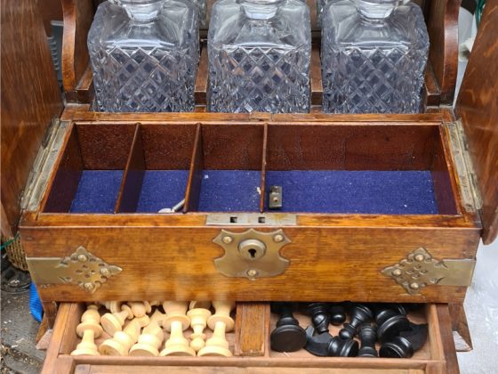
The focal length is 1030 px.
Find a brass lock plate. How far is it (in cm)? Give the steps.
Pixel: (252, 254)
Edges: (214, 259), (288, 260)
Apparent span = sqrt((288 - 214)^2 + (260 - 259)^2) = 74 px
Real span: about 5.6 cm
Distance from the camera = focal length * real span / apparent span = 1030 * 5.6 / 74 = 77.9 cm
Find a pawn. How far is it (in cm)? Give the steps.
Pixel: (219, 330)
Edges: (213, 355), (225, 301)
Apparent span = sqrt((225 - 213)^2 + (355 - 301)^2) = 55 px
Real span: about 4.3 cm
Distance from the camera = focal length * real span / apparent span = 1030 * 4.3 / 55 = 80.5 cm
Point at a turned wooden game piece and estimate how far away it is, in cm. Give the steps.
Pixel: (176, 329)
Edges: (174, 301), (178, 355)
Apparent span = sqrt((178 - 174)^2 + (355 - 301)^2) = 54 px
Real span: about 4.3 cm
Distance from the camera = focal length * real span / apparent span = 1030 * 4.3 / 54 = 82.0 cm
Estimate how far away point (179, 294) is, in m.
0.811
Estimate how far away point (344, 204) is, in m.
0.865
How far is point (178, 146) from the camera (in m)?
0.882
